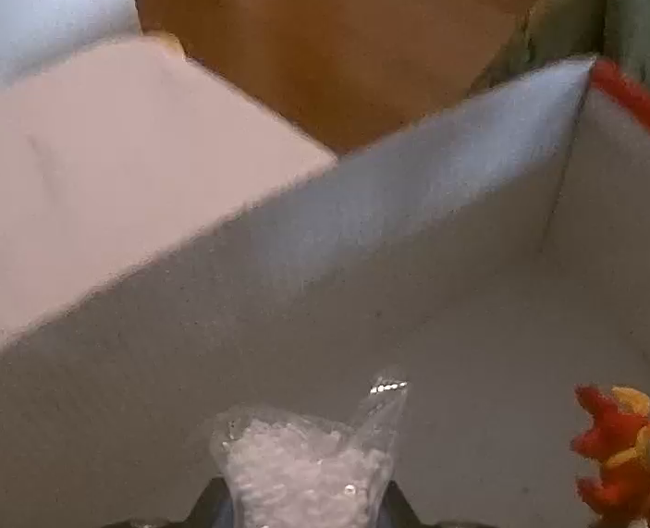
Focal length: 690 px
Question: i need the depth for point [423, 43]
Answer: Measured from the camera, point [423, 43] is 158.3 centimeters away.

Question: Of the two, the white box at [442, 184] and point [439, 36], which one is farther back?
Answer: Of the white box at [442, 184] and point [439, 36], the camera is farther from point [439, 36].

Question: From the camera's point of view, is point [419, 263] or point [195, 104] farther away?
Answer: As for point [195, 104] and point [419, 263], the farther away is point [195, 104].

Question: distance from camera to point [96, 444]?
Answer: The z-distance from the camera to point [96, 444] is 19.1 centimeters.

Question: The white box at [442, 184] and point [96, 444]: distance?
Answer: The straight-line distance between the white box at [442, 184] and point [96, 444] is 13.1 centimeters.

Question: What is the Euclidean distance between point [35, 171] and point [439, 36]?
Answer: distance from point [35, 171] to point [439, 36] is roughly 144.4 centimeters

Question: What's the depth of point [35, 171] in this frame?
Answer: The distance from the camera to point [35, 171] is 32.6 centimeters.

